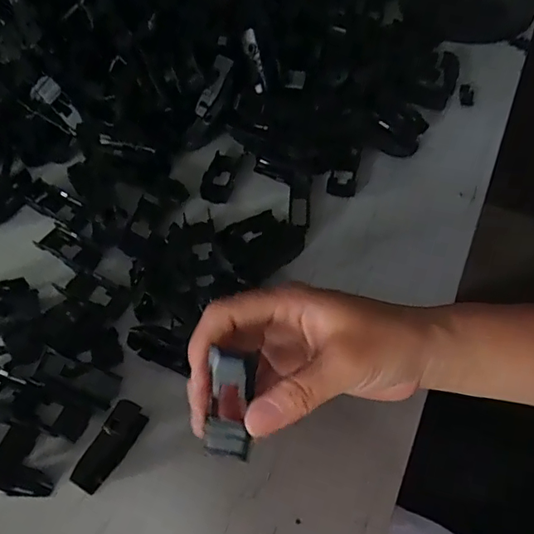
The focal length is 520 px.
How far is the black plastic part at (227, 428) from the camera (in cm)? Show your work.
Edges: (233, 352), (226, 455)
Real span ≈ 4.8 cm
Span in pixels = sqrt((233 - 226)^2 + (455 - 352)^2) = 103 px
Depth = focal length * real span / span in pixels = 520 * 4.8 / 103 = 24.2 cm
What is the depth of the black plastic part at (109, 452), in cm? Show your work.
Edges: (138, 405), (82, 489)
Real span ≈ 6.1 cm
Span in pixels = sqrt((138 - 82)^2 + (489 - 405)^2) = 101 px
Depth = focal length * real span / span in pixels = 520 * 6.1 / 101 = 31.4 cm
